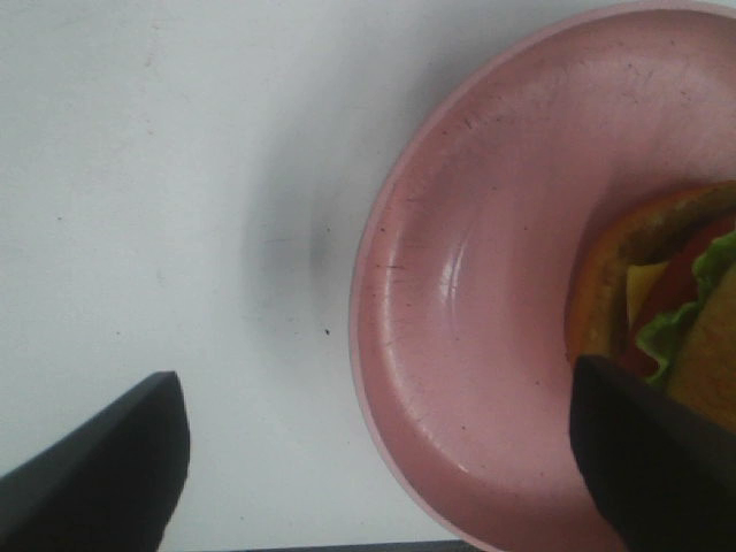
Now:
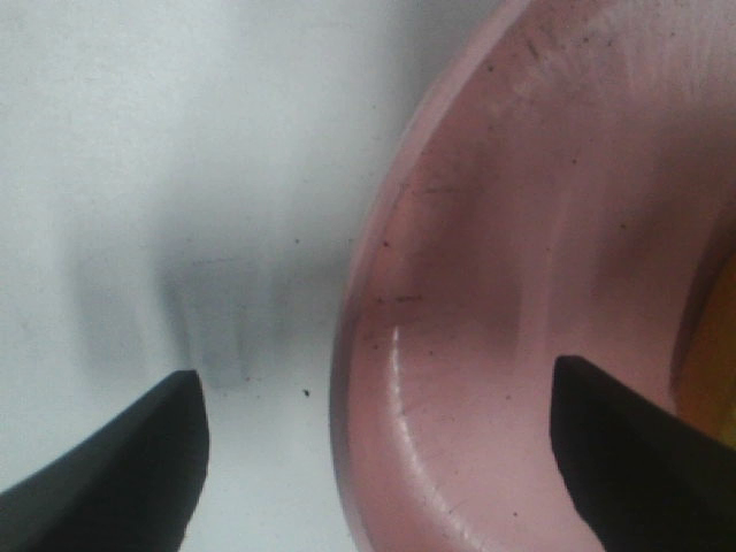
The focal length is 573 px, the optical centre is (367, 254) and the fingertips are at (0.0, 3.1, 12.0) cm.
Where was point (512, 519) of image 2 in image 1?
[461, 431]
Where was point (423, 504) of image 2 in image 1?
[401, 410]
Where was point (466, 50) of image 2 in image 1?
[428, 121]
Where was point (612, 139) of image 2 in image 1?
[516, 175]
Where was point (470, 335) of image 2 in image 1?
[433, 294]
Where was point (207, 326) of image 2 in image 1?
[268, 282]
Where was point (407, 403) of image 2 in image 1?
[392, 337]
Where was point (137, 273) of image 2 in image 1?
[232, 246]
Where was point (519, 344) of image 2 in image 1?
[464, 302]
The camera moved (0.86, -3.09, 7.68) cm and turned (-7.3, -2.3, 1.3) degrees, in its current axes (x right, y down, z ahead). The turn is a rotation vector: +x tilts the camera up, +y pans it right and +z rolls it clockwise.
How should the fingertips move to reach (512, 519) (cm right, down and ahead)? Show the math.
In image 1: (461, 431)
Lens distortion: small
Without the rotation = (461, 431) rotated by (7.3, 2.3, -1.3) degrees = (485, 352)
Parallax in y = 352 - 519 = -167 px
Pixels from centre = 352 - 254 = 98 px
Depth = (focal length · move down - pixels from centre · move ahead) / parallax = (573 · (-3.09) - 98 · 7.68) / (-167) = (-1770.57 - 752.64) / (-167) = -2523.21 / (-167) = 15.1 cm
Right of the camera = (x - centre x) · depth / focal length = (512 - 367) · 15.1 / 573 = 3.8 cm
Down from the camera = (y - centre y) · depth / focal length = (519 - 254) · 15.1 / 573 = 7.0 cm
Offset = (right, down, depth) - fingertips = (3.8, 7.0, 15.1) - (0.0, 3.1, 12.0) = (3.8, 3.9, 3.1) cm
Between the fingers? no
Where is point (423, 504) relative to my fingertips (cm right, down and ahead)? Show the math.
In image 1: (401, 410)
Lens distortion: small
Without the rotation = (401, 410) rotated by (7.3, 2.3, -1.3) degrees = (426, 333)
Parallax in y = 333 - 504 = -171 px
Pixels from centre = 333 - 254 = 79 px
Depth = (focal length · move down - pixels from centre · move ahead) / parallax = (573 · (-3.09) - 79 · 7.68) / (-171) = (-1770.57 - 606.72) / (-171) = -2377.29 / (-171) = 13.9 cm
Right of the camera = (x - centre x) · depth / focal length = (423 - 367) · 13.9 / 573 = 1.4 cm
Down from the camera = (y - centre y) · depth / focal length = (504 - 254) · 13.9 / 573 = 6.1 cm
Offset = (right, down, depth) - fingertips = (1.4, 6.1, 13.9) - (0.0, 3.1, 12.0) = (1.4, 3.0, 1.9) cm
Between the fingers? no
